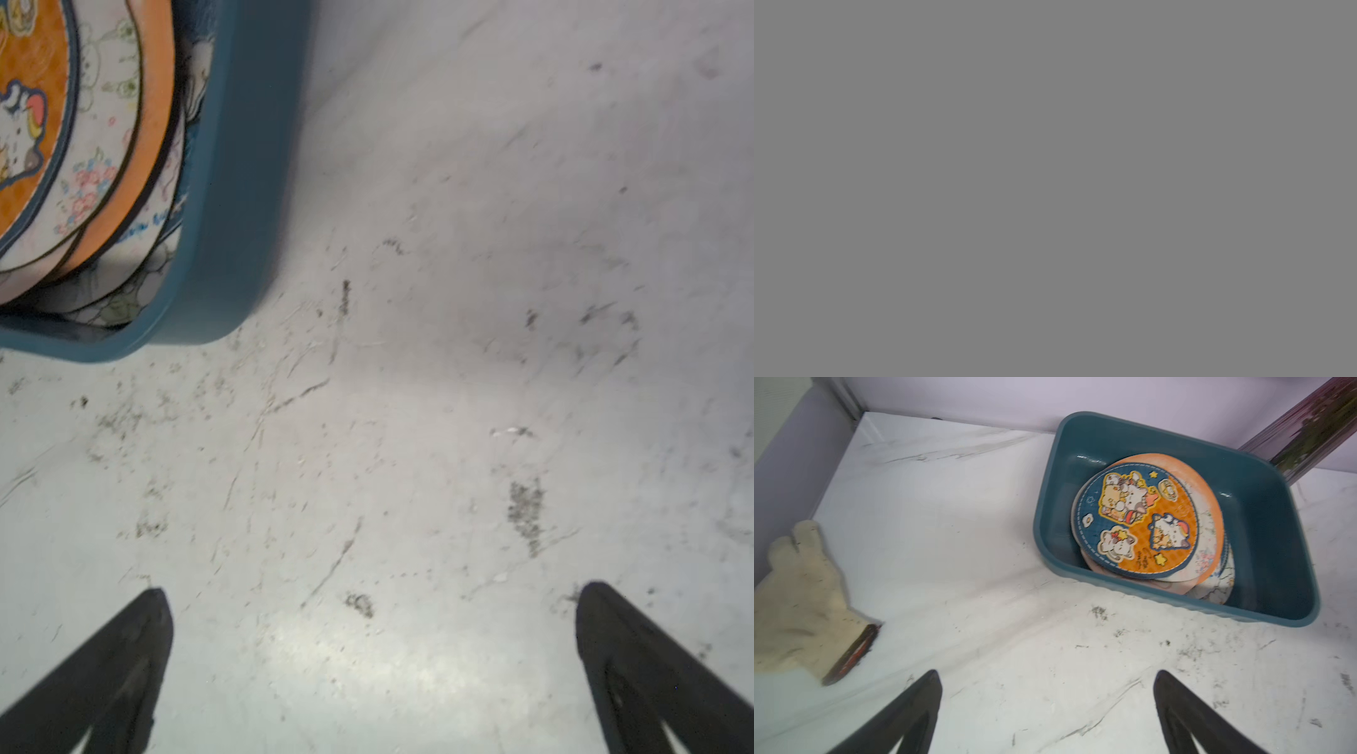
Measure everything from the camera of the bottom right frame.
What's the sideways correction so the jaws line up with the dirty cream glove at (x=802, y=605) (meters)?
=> left: 0.292
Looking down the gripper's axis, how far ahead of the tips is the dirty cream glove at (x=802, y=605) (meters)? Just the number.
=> 0.137
